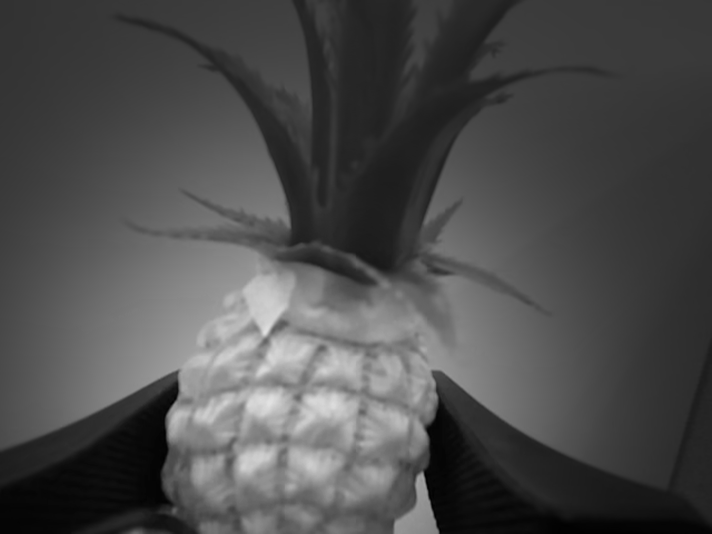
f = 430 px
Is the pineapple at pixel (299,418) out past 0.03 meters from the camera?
yes
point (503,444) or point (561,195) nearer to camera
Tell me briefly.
Point (503,444), I think.
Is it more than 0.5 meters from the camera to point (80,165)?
no
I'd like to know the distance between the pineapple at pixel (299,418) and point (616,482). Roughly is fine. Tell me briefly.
0.05 meters
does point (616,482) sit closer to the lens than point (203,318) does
yes
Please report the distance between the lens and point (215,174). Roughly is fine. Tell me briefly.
Roughly 0.33 meters.
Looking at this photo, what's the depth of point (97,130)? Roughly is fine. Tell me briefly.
About 0.31 meters from the camera.
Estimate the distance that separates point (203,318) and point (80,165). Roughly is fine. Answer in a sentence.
I get 0.15 meters.
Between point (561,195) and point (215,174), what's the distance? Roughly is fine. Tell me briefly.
approx 0.28 meters
